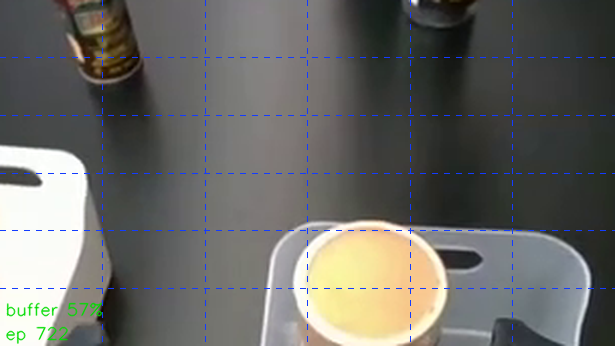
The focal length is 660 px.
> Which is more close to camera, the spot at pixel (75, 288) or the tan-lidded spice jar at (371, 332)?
the tan-lidded spice jar at (371, 332)
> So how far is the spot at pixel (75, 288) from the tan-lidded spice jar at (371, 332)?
approximately 0.175 m
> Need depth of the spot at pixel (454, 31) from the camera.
approximately 0.539 m
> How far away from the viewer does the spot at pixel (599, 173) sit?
approximately 0.441 m
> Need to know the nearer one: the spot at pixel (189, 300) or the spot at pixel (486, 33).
the spot at pixel (189, 300)
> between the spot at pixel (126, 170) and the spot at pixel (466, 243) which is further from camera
the spot at pixel (126, 170)
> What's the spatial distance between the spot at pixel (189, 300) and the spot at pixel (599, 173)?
approximately 0.274 m
